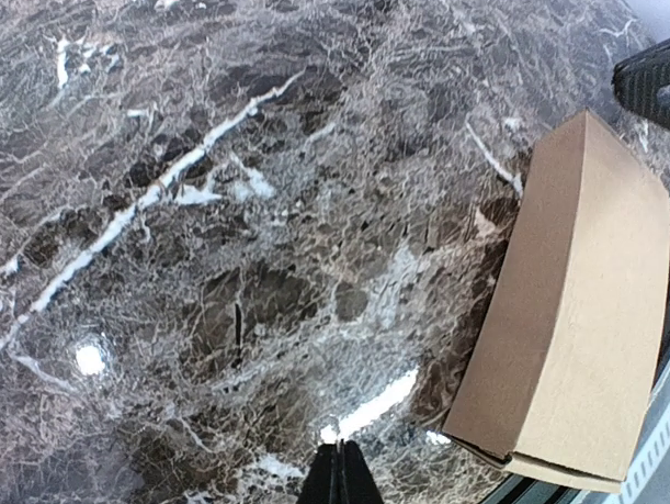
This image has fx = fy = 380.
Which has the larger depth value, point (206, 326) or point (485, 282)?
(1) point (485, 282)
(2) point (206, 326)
(1)
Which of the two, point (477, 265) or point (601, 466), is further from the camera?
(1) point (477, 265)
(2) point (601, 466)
(1)
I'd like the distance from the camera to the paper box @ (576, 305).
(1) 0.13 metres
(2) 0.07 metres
(1)
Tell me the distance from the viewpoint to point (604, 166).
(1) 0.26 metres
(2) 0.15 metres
(2)
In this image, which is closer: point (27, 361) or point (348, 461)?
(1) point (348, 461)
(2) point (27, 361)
(1)
